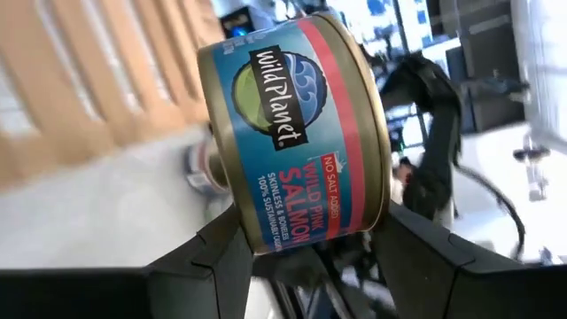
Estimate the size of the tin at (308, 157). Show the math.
Physical size ≈ 6.5 cm
Endpoints: (273, 28), (330, 238)
Size in the image = √((330 - 273)² + (238 - 28)²) = 218 px
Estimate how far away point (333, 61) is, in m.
0.076
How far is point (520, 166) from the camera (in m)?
3.446
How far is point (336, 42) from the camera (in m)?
0.078
